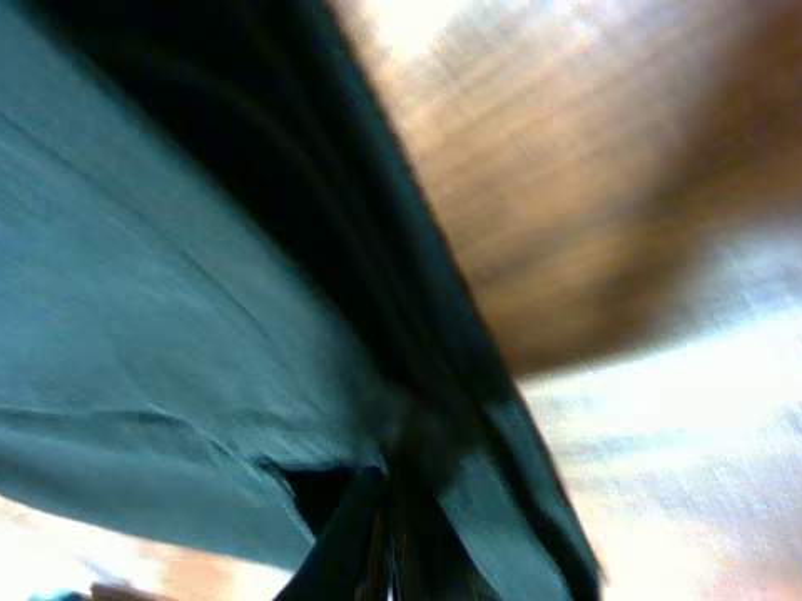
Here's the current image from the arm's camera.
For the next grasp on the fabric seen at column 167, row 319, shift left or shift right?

left

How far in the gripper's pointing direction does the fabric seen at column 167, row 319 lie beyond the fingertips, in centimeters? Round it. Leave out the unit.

3

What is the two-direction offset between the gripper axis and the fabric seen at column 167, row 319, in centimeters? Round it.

left by 5, then up by 2

